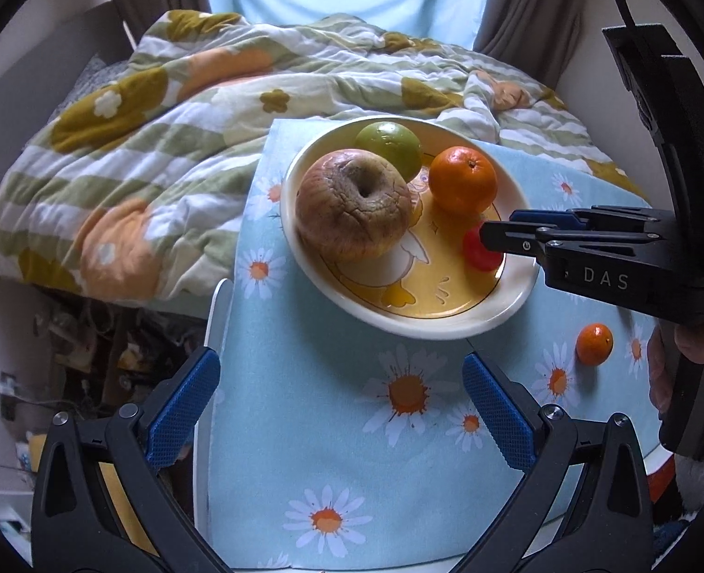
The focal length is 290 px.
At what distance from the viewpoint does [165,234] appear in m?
0.398

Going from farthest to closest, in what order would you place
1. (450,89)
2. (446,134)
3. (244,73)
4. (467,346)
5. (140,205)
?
(450,89) > (244,73) > (140,205) > (446,134) > (467,346)

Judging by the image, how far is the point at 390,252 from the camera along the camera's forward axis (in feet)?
0.673

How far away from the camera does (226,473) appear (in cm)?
14.0

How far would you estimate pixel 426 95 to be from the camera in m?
0.555

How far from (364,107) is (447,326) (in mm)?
594

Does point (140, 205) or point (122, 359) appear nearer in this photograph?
point (140, 205)

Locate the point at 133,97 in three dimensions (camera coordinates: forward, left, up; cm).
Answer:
(41.6, 51.8, 43.7)

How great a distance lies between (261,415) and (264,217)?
0.147m

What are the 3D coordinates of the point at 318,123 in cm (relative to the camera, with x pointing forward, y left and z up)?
(27.2, 3.6, 17.5)

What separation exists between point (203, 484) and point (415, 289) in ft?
0.640

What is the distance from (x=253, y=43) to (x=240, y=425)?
0.800 meters

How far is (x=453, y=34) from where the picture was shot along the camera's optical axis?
0.956 meters

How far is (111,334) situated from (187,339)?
0.340m

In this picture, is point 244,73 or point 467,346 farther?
point 244,73

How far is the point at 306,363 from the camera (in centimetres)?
17.5

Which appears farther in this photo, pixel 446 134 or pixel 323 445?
pixel 446 134

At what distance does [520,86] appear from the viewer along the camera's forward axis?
26.44 inches

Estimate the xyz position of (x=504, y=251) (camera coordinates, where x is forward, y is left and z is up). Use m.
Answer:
(0.152, -0.090, 0.019)

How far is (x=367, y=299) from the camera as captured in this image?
187 mm

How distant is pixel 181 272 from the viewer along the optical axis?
1.333ft

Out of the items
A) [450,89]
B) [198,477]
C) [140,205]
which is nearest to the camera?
[198,477]

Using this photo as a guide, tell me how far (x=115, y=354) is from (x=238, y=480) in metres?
0.692
